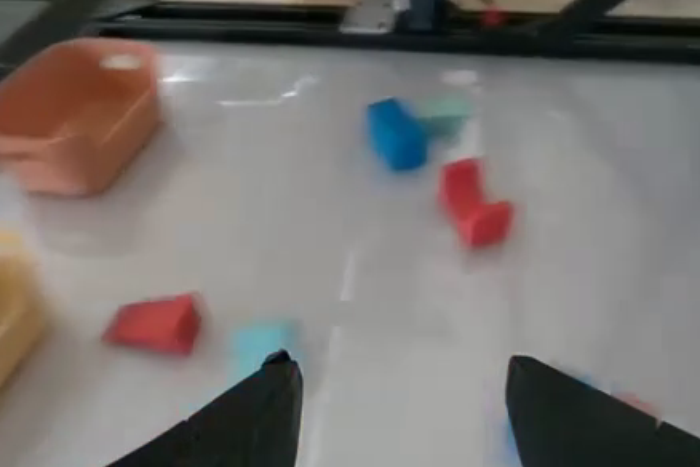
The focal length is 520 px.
- In the real world, how long is the red block?
- 2 inches.
- How far back from the lens is the red block?
(A) 12 inches
(B) 5 inches
(C) 26 inches
- (A) 12 inches
- Tell me if the red block is wider than 0.85 inches.
(A) No
(B) Yes
- (B) Yes
